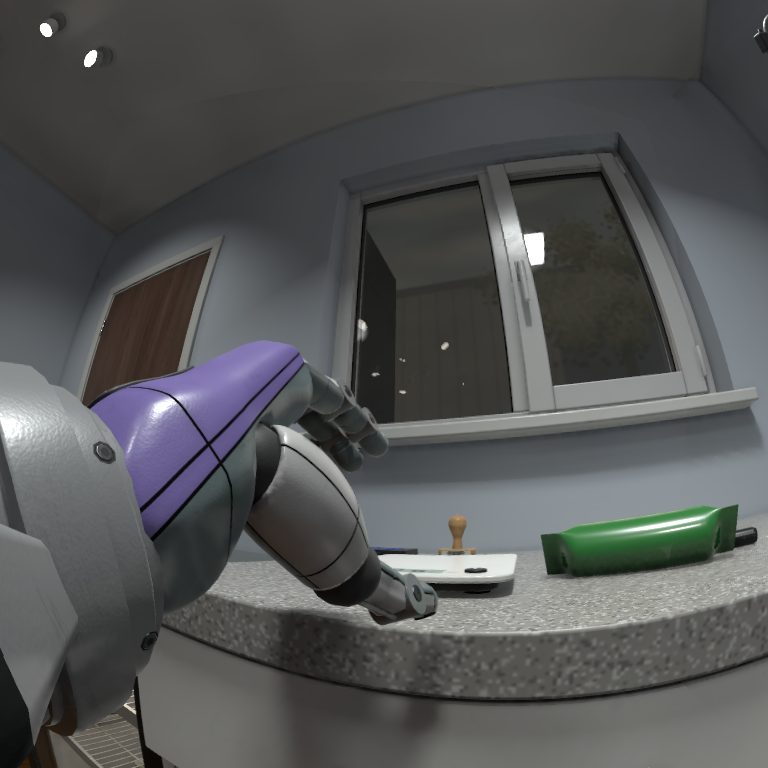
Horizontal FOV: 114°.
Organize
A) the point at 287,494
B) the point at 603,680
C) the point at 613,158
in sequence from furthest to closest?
1. the point at 613,158
2. the point at 603,680
3. the point at 287,494

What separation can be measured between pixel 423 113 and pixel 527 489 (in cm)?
146.1

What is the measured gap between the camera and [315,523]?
0.287ft

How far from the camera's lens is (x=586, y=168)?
105.6 cm

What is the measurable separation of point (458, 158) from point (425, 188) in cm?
16.8

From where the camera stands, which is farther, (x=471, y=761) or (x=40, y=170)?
(x=40, y=170)

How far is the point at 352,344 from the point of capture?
3.765 feet

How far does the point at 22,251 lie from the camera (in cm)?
139.3

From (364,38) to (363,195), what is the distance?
0.680 metres

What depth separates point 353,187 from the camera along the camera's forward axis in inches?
52.98

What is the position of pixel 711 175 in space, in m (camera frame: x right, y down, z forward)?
(1.051, -0.669, 0.793)

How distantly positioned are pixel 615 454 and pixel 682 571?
1.753 feet

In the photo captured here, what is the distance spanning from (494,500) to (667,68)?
6.211ft

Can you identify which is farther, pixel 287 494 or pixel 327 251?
pixel 327 251

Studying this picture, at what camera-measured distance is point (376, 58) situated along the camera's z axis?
1163 millimetres

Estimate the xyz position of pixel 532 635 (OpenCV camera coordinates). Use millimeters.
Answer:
(71, 120, 149)

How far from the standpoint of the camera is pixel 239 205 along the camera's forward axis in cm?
150.4

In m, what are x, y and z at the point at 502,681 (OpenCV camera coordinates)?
(0.058, 0.145, 0.144)

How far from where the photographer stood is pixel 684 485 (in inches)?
24.03

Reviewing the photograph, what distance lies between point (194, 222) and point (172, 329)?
637mm

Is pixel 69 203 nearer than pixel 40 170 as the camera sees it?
No

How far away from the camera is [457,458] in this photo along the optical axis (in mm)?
811

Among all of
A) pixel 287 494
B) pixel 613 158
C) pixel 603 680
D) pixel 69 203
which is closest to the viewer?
pixel 287 494
